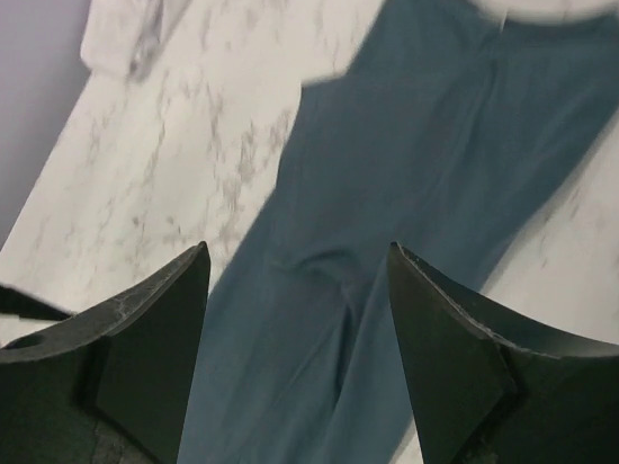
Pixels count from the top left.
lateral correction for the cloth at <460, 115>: right
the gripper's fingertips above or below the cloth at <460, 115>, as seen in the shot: below
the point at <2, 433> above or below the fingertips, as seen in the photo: below
